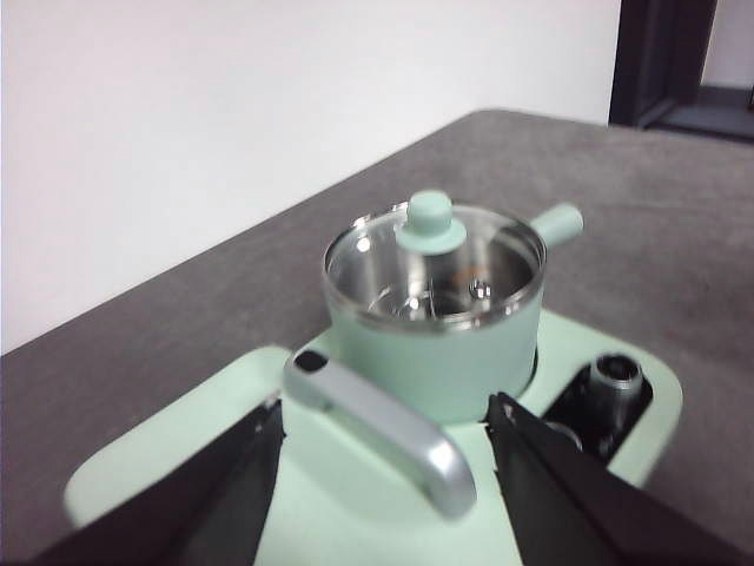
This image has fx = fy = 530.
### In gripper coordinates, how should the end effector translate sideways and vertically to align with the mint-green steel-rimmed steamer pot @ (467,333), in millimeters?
48 mm to the right, 70 mm down

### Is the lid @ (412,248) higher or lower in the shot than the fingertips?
higher

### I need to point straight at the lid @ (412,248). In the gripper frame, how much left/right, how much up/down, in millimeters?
17 mm to the right, 34 mm down

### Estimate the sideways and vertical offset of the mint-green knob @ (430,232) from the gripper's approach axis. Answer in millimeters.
29 mm to the right, 23 mm down

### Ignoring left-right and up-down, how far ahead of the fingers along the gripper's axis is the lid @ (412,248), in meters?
0.245 m

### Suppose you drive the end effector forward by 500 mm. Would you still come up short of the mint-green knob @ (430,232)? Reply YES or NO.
NO

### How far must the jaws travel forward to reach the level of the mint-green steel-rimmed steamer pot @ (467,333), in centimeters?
18.8 cm

